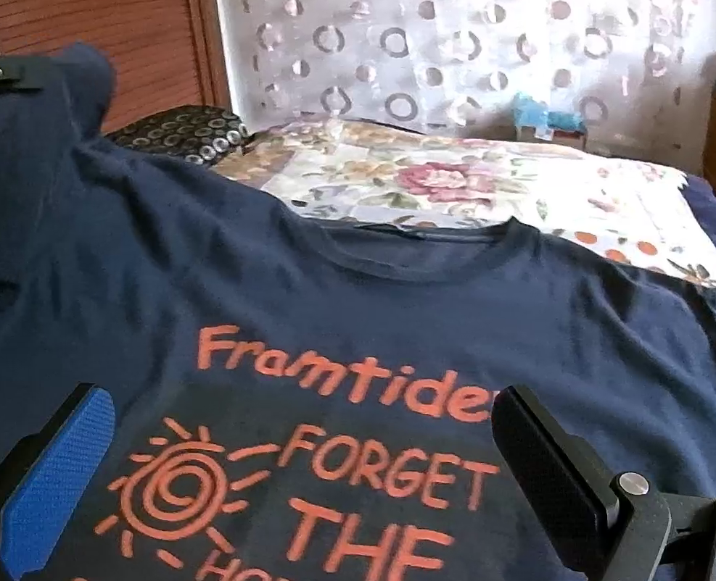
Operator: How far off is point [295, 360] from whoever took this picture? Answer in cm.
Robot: 29.1 centimeters
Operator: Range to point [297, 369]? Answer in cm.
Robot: 28.5 centimeters
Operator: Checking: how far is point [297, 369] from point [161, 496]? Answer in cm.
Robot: 11.8 centimeters
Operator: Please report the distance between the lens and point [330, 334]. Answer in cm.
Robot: 31.0 centimeters
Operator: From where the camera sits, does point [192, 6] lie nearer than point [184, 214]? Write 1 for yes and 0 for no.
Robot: 0
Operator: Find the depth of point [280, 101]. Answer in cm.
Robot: 209.5 centimeters
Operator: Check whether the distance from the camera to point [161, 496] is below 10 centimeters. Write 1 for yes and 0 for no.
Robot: 0
